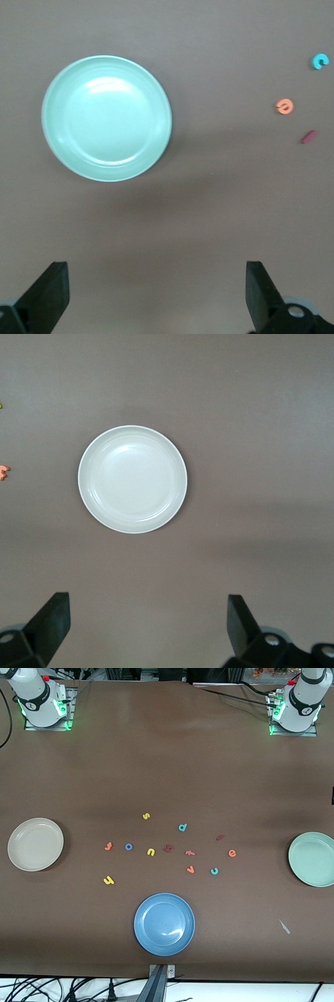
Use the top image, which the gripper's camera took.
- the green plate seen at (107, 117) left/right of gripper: left
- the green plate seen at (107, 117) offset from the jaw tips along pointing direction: 13.0 inches
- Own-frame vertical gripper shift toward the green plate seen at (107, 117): up
